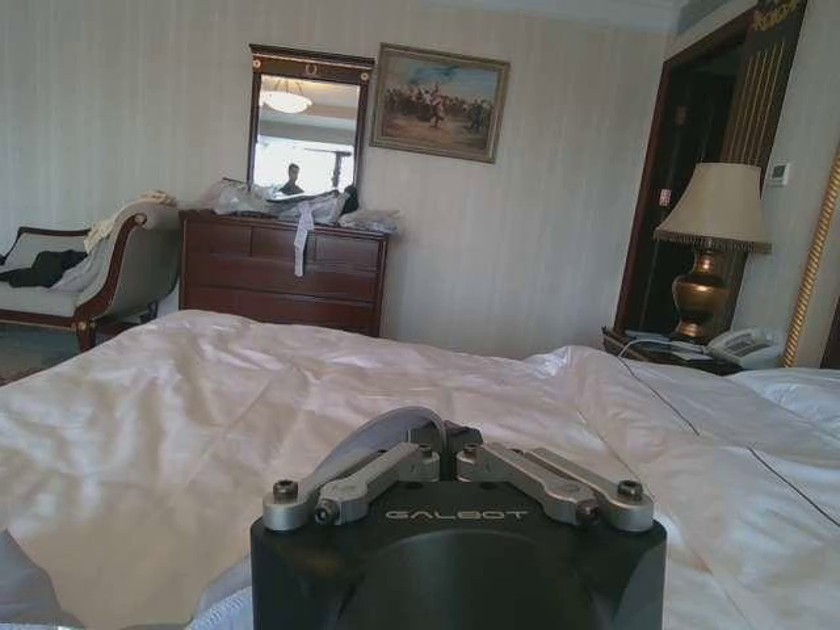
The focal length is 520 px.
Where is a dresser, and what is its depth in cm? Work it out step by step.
Location: (238, 261)
Edges: (183, 259), (382, 285)
Apparent size = √((382 - 183)² + (285 - 259)²) = 201 px
Real size ≈ 113.7 cm
Distance from the camera = focal length × real size / apparent size = 520 × 113.7 / 201 = 294.1 cm
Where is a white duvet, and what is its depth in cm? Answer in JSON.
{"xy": [145, 449], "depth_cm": 69.1}
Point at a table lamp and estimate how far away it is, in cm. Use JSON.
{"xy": [715, 217], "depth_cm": 196.9}
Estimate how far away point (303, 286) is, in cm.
293.9
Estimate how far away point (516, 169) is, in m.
3.330
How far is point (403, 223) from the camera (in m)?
3.378
